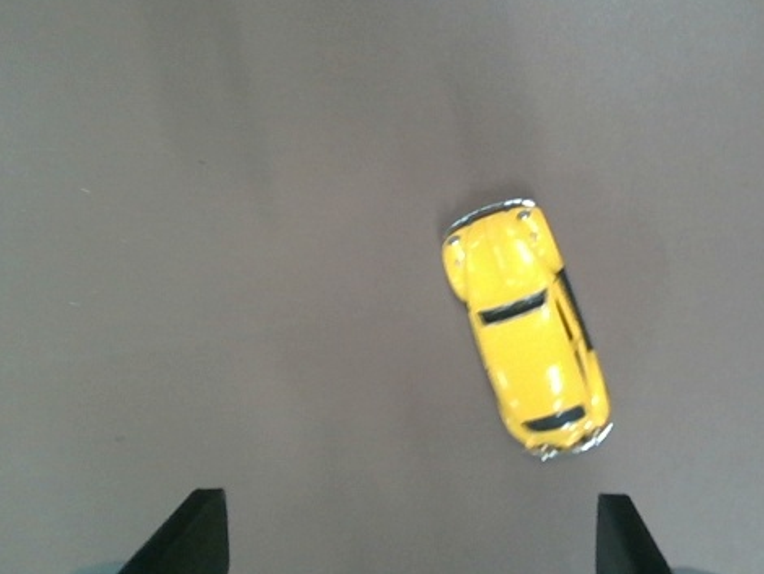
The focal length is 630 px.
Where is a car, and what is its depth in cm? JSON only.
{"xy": [530, 334], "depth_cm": 24.4}
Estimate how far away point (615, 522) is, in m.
0.132
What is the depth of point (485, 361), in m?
0.259
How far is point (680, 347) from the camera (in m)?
0.272
